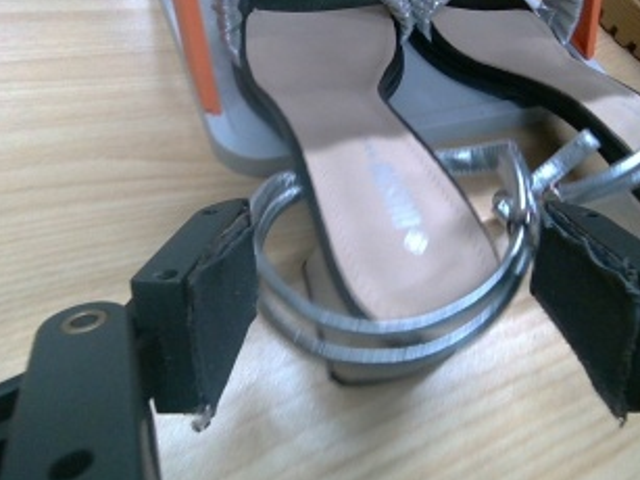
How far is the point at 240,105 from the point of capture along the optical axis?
0.690ft

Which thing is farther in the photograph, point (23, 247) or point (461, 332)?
point (23, 247)

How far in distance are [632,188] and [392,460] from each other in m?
0.14

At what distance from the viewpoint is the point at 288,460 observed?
0.478 feet

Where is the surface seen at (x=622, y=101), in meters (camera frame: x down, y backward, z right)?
(-0.064, -0.194, 0.140)

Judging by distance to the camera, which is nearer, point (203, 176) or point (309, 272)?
point (309, 272)

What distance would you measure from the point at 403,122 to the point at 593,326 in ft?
0.38

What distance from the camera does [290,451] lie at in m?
0.15

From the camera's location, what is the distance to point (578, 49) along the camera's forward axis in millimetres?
271

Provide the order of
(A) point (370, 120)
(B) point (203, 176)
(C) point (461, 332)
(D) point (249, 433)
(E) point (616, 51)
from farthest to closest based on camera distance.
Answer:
1. (E) point (616, 51)
2. (B) point (203, 176)
3. (A) point (370, 120)
4. (D) point (249, 433)
5. (C) point (461, 332)

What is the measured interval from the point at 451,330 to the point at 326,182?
60 millimetres

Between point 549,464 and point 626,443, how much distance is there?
0.115ft

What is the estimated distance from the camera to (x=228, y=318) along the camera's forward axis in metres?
0.09

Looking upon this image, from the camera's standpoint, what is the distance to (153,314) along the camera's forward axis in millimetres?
76

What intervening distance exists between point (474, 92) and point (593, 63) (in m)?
0.10

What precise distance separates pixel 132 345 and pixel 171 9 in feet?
0.72

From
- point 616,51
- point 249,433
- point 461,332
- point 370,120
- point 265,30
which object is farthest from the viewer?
point 616,51

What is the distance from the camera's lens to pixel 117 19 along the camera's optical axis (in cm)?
24.4

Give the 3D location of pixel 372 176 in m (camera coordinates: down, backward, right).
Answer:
(-0.021, -0.148, 0.017)

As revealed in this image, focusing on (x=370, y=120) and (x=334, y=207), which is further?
(x=370, y=120)

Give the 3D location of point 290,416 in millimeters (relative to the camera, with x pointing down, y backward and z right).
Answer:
(59, -153, -9)

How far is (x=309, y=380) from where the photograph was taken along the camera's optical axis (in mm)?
159

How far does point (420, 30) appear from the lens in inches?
9.66
